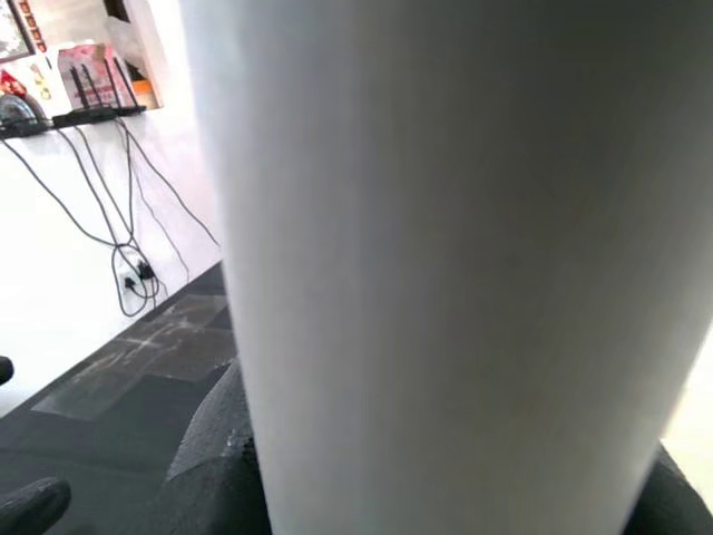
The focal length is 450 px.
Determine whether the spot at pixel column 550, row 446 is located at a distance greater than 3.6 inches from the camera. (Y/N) N.
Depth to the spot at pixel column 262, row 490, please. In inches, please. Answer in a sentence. It's roughly 2.5 inches from the lens.
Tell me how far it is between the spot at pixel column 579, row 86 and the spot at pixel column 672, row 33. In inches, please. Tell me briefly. Around 0.3 inches.
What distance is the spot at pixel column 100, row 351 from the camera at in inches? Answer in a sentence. The depth is 15.4 inches.
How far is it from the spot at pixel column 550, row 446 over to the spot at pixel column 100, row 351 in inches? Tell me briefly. Around 16.6 inches, point to point.
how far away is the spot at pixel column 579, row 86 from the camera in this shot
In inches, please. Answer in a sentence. Its depth is about 1.5 inches.
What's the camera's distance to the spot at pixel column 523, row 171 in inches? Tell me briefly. Estimated at 1.6 inches.
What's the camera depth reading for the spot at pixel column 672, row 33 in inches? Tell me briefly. Close to 1.5 inches.
